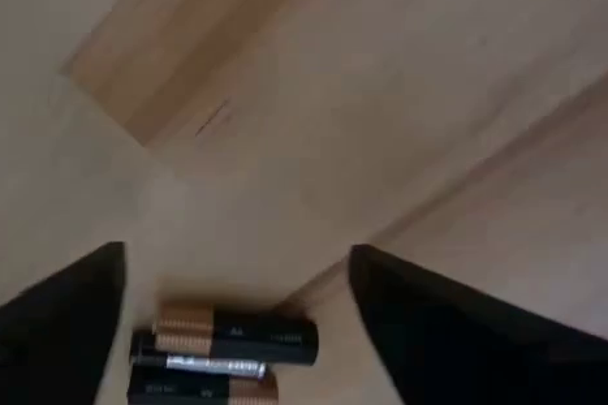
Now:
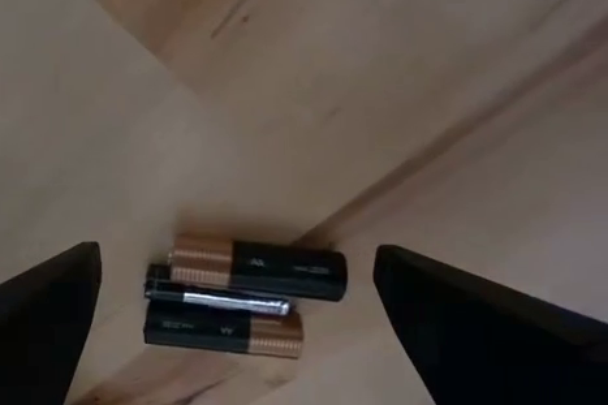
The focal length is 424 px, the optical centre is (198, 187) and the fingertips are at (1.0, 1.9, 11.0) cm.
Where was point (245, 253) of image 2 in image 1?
[225, 323]
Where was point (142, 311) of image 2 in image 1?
[126, 376]
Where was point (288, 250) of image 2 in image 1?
[264, 318]
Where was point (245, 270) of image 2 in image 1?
[225, 337]
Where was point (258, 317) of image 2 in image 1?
[236, 379]
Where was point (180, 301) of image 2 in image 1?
[163, 367]
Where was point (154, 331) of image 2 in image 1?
[137, 394]
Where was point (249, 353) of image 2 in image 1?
out of view
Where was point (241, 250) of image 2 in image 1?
[221, 320]
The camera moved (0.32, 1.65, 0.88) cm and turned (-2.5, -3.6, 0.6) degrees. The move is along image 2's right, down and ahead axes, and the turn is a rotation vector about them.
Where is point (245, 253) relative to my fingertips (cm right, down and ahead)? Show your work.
Same point in image 1: (225, 323)
Lens distortion: small
Corrected for the turn = (225, 323) rotated by (2.5, 3.6, -0.6) degrees = (253, 303)
Disparity in y = 303 - 253 = 50 px
Pixels from centre = 303 - 187 = 116 px
Depth = (focal length * move down - pixels from centre * move ahead) / disparity = (424 * 1.65 - 116 * 0.88) / 50 = (699.6 - 102.08) / 50 = 597.52 / 50 = 12.0 cm
Right of the camera = (x - centre x) * depth / focal length = (245 - 198) * 12.0 / 424 = 1.3 cm
Down from the camera = (y - centre y) * depth / focal length = (253 - 187) * 12.0 / 424 = 1.9 cm
From the fingertips = (right, down, depth) - fingertips = (1.3, 1.9, 12.0) - (1.0, 1.9, 11.0) = (0.3, 0.0, 1.0) cm
Would closing now pinch that exact spot? maybe
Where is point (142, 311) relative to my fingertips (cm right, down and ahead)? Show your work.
Same point in image 1: (126, 376)
Lens distortion: small
Corrected for the turn = (126, 376) rotated by (2.5, 3.6, -0.6) degrees = (156, 353)
Disparity in y = 353 - 311 = 42 px
Pixels from centre = 353 - 187 = 166 px
Depth = (focal length * move down - pixels from centre * move ahead) / disparity = (424 * 1.65 - 166 * 0.88) / 42 = (699.6 - 146.08) / 42 = 553.52 / 42 = 13.2 cm
Right of the camera = (x - centre x) * depth / focal length = (142 - 198) * 13.2 / 424 = -1.7 cm
Down from the camera = (y - centre y) * depth / focal length = (311 - 187) * 13.2 / 424 = 3.9 cm
From the fingertips = (right, down, depth) - fingertips = (-1.7, 3.9, 13.2) - (1.0, 1.9, 11.0) = (-2.7, 2.0, 2.2) cm
Would closing now pinch that exact spot? no
